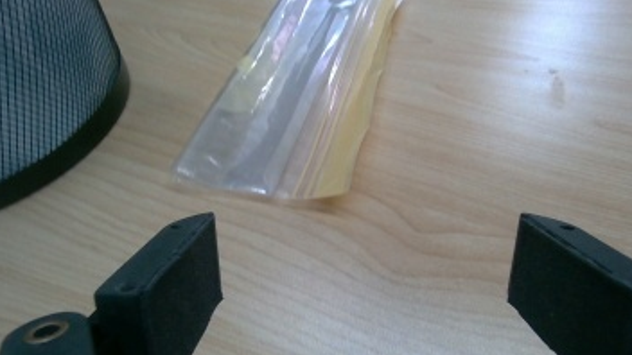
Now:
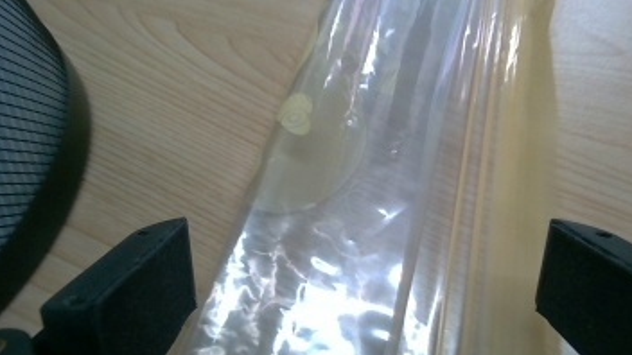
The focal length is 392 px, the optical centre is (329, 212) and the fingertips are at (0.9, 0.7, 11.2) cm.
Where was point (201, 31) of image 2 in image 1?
[196, 38]
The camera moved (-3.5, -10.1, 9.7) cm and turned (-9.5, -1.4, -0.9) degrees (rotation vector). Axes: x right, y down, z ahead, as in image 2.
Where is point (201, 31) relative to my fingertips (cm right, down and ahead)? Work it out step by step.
Same point in image 1: (196, 38)
Lens distortion: small
With the camera's turn undone = (196, 38) rotated by (9.5, 1.4, 0.9) degrees = (198, -47)
Shift in y = -47 - 31 = -78 px
Pixels from centre = -47 - 212 = -259 px
Depth = (focal length * move down - pixels from centre * move ahead) / shift = (392 * (-10.1) - (-259) * 9.7) / (-78) = (-3959.2 - (-2512.3)) / (-78) = -1446.9 / (-78) = 18.6 cm
Right of the camera = (x - centre x) * depth / focal length = (201 - 329) * 18.6 / 392 = -6.1 cm
Down from the camera = (y - centre y) * depth / focal length = (31 - 212) * 18.6 / 392 = -8.6 cm
Offset = (right, down, depth) - fingertips = (-6.1, -8.6, 18.6) - (0.9, 0.7, 11.2) = (-7.0, -9.3, 7.4) cm
Between the fingers? no
